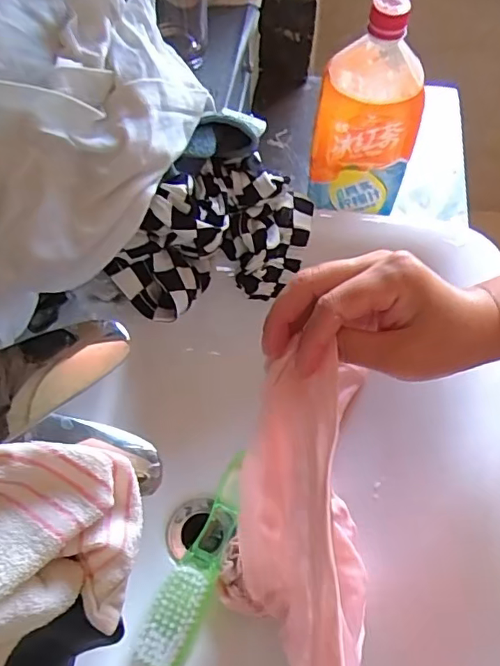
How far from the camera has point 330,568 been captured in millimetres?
232

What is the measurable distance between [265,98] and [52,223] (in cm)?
49.6

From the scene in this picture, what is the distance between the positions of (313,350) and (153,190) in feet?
0.548

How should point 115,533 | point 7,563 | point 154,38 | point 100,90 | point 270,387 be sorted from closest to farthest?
1. point 7,563
2. point 115,533
3. point 270,387
4. point 100,90
5. point 154,38

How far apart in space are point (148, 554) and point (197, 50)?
1.606ft

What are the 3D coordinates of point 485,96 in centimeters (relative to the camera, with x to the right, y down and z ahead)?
(51.0, -50.9, 119.6)

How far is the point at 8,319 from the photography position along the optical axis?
35.6 centimetres

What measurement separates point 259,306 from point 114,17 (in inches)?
9.42

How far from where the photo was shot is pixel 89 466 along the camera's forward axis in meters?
0.260

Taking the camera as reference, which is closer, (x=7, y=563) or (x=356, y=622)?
(x=7, y=563)

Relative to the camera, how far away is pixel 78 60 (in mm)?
350

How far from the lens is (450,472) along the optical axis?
15.56 inches

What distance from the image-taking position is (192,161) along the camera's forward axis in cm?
41.5

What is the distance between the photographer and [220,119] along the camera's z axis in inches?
16.55

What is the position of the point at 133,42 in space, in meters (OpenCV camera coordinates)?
(-0.076, -0.189, 0.364)

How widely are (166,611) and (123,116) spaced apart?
0.361m

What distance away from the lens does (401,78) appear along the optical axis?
1.668 feet

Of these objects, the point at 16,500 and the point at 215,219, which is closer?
the point at 16,500

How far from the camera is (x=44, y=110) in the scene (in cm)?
32.0

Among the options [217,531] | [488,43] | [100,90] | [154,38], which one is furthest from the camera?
[488,43]

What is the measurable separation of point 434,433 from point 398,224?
0.622 feet

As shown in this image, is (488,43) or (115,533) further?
(488,43)

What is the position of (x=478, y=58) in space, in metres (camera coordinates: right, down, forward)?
(0.456, -0.545, 1.109)
